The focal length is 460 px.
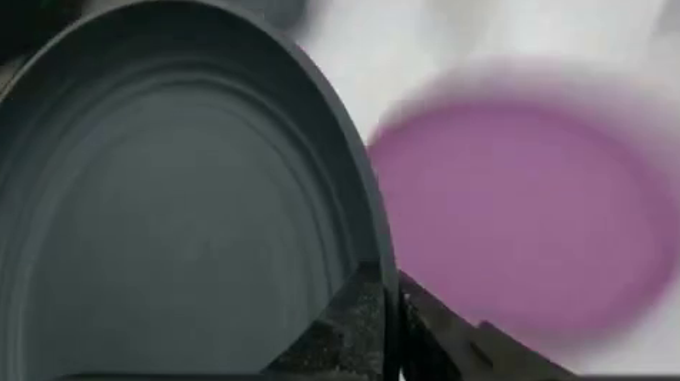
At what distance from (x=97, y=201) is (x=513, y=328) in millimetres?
203

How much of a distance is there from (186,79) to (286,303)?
0.084 m

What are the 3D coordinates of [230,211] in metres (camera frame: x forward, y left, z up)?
(0.145, 0.034, -0.007)

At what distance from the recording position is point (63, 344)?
158mm

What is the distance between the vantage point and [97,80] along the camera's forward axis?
0.552 feet

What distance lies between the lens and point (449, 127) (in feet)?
1.069

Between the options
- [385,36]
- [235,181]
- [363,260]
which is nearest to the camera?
[363,260]

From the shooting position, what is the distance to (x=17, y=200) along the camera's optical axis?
0.572 ft

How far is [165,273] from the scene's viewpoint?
0.149m

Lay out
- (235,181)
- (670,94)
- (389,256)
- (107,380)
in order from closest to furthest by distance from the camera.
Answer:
(107,380) → (389,256) → (235,181) → (670,94)

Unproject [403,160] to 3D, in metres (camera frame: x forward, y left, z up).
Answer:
(0.315, -0.043, 0.020)

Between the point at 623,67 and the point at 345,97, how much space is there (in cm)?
21.1

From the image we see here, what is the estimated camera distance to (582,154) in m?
0.293

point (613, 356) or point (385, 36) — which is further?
point (385, 36)

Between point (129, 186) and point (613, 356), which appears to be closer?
point (129, 186)

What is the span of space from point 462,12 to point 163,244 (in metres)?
0.370

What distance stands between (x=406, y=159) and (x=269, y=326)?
0.203 metres

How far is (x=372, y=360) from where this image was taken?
6.3 centimetres

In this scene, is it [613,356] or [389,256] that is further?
[613,356]

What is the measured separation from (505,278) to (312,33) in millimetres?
309

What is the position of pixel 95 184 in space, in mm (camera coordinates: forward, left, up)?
(167, 89, 2)

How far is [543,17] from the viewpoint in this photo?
0.397 meters

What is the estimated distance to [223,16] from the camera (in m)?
0.147
